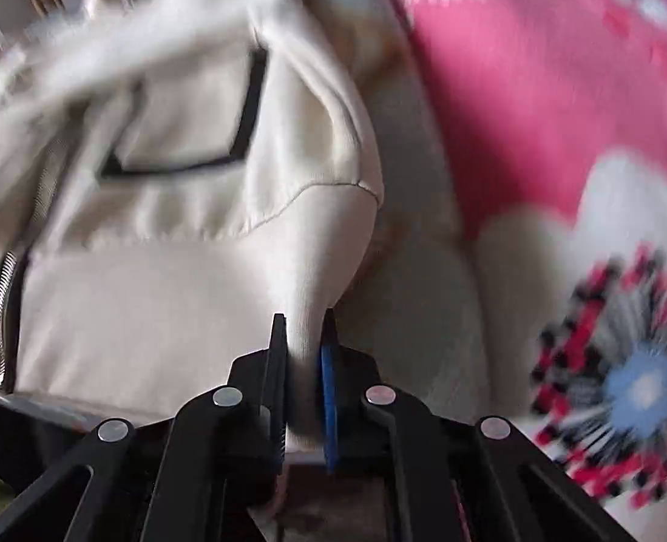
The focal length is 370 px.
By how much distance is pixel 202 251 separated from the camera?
20.0 centimetres

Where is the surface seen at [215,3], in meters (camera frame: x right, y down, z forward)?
(-0.103, -0.240, 0.264)

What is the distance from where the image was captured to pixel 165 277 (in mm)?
195

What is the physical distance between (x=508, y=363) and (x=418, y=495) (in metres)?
0.149

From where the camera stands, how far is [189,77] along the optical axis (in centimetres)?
25.3

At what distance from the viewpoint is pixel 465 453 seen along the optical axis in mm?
72

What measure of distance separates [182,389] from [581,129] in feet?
0.964

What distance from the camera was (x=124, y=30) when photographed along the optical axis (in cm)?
26.7

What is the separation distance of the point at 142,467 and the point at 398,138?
223mm

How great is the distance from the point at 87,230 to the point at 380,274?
0.616ft

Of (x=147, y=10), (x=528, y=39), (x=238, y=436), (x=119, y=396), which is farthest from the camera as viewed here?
(x=147, y=10)

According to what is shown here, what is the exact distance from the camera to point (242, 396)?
8.0 cm

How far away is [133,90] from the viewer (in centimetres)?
25.4

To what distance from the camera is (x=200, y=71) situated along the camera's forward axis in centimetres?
25.5

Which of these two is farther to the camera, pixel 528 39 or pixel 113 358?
pixel 528 39

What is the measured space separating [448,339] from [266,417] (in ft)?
0.409

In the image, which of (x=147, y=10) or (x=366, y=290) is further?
(x=147, y=10)

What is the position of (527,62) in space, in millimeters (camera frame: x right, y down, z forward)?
(148, -149, 220)

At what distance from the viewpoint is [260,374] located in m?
0.092

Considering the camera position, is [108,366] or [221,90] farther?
[221,90]

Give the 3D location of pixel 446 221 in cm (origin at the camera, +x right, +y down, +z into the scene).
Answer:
(6.5, -2.7, 20.9)

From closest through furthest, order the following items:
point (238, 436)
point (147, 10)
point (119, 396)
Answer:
point (238, 436) → point (119, 396) → point (147, 10)

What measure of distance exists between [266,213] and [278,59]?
105 millimetres
